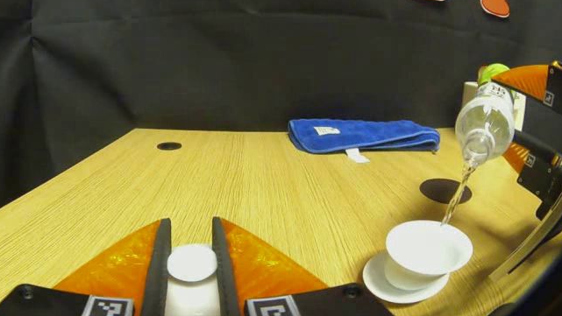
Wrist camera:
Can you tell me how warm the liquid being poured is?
I can't tell its temperature from what I see.
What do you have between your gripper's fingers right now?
I have a white object with a rounded top between my fingers.
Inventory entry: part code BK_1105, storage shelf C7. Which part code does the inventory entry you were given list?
The part code listed is BK_1105.
Based on this photo, what's the distance between the folded blue towel at (362, 135) and the wooden table at (259, 188)?
about 31.8 centimeters
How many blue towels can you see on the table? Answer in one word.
One
